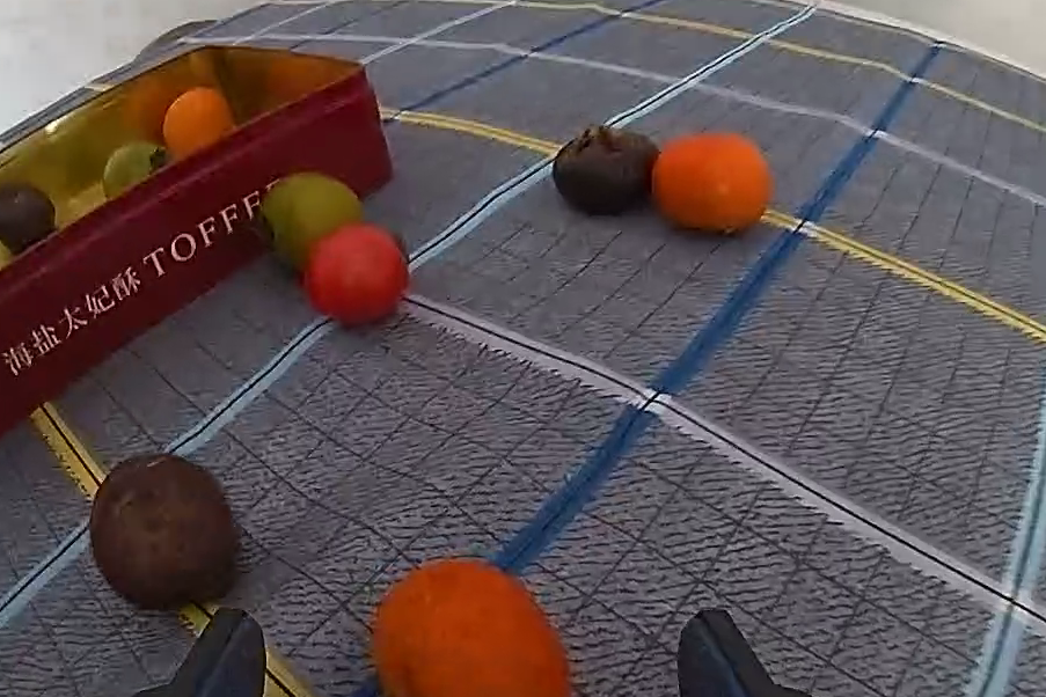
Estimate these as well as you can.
If the green fruit located at [302, 208] were pushed sideways until it fit snugly against the orange fruit located at [470, 662], which way would it travel in the photo, left or right? Right
Sweeping across the image from its left edge, which of the red fruit located at [355, 281] or the brown fruit located at [161, 527] would the gripper draw level with first? The brown fruit
If a cursor that belongs on the green fruit located at [302, 208] sat on the orange fruit located at [470, 662] instead, which way would it be off, right or left? Right
Moving straight at a fixed speed, which of the orange fruit located at [470, 662] or the green fruit located at [302, 208] would take the camera more seconds to touch? The green fruit
If I put my fingers on the right side of the brown fruit located at [161, 527], from the camera's view, are they between the brown fruit located at [161, 527] and the red fruit located at [355, 281]? Yes
